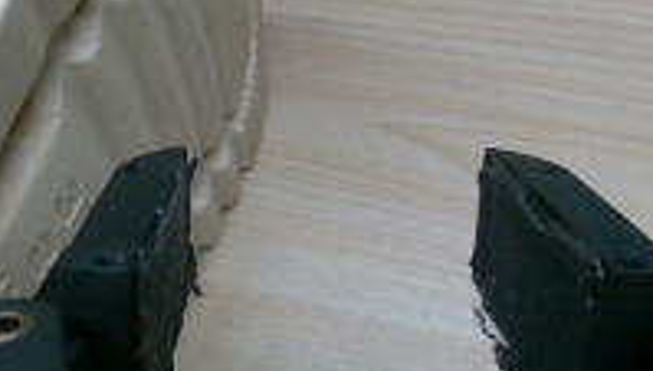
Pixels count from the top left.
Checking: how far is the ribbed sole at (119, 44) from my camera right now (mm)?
Approx. 134 millimetres
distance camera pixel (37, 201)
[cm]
Approx. 11.6 centimetres
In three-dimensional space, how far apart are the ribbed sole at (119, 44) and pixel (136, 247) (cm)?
Approx. 7.2 centimetres
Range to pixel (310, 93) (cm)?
Approx. 24.0 centimetres
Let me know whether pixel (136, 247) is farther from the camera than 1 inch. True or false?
True
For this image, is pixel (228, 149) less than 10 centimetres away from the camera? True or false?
False
